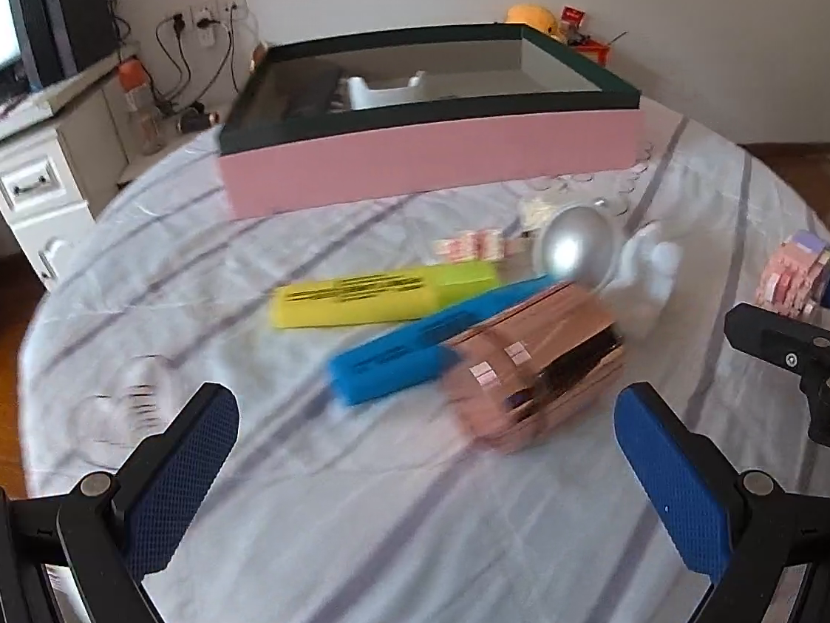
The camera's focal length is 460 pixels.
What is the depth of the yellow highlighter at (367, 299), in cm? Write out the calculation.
True size ≈ 10.7 cm
Edge pixels: (268, 313), (503, 282)
Size in pixels = √((503 − 268)² + (313 − 282)²) = 237 px
Depth = focal length × true size / size in pixels = 460 × 10.7 / 237 = 20.8 cm
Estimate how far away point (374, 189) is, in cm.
28.1
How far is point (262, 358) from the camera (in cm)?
18.5
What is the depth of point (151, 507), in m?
0.063
